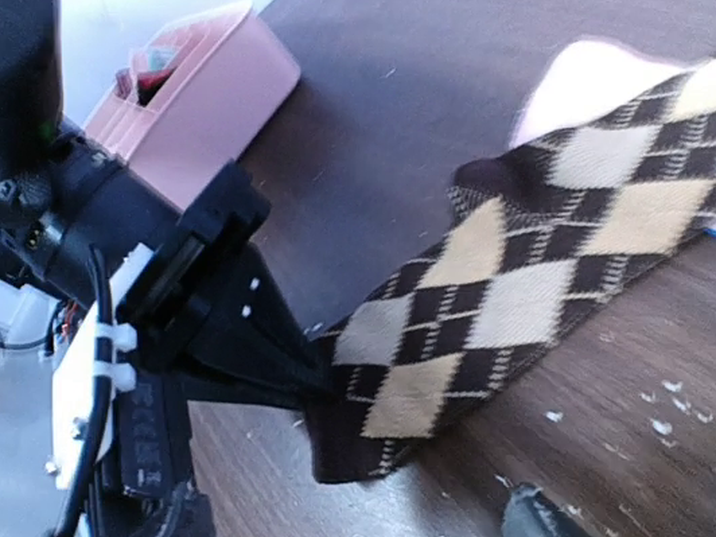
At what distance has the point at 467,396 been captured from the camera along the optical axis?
17.2 cm

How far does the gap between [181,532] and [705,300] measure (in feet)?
0.591

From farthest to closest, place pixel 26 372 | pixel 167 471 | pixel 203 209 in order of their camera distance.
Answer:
1. pixel 26 372
2. pixel 203 209
3. pixel 167 471

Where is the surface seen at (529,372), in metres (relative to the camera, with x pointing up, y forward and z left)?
(-0.040, 0.166, -0.067)

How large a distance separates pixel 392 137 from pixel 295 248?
9.1cm

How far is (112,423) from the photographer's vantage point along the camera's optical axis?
0.315 feet

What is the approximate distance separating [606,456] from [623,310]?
0.056 meters

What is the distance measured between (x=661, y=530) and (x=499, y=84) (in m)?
0.238

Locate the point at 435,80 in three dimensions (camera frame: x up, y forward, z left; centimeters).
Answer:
(12.4, 28.1, -5.1)

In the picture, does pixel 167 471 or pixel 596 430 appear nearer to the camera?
pixel 167 471

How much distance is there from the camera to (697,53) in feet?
0.576

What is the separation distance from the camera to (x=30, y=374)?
1.547ft

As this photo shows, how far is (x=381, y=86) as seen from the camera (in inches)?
12.20

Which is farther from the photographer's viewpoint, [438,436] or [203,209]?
[438,436]

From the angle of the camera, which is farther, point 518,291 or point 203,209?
point 518,291

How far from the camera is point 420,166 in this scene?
25.2 cm

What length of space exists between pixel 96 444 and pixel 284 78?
344 millimetres

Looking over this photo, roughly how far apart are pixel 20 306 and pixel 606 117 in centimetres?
78.9

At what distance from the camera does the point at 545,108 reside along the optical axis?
19.7 centimetres

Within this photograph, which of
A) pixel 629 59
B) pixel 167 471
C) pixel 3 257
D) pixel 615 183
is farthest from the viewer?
pixel 3 257

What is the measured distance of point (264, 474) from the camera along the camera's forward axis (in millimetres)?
213

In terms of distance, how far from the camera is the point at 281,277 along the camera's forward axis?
0.274 meters

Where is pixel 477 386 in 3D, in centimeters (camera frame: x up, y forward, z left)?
(-4.6, 17.2, -4.7)
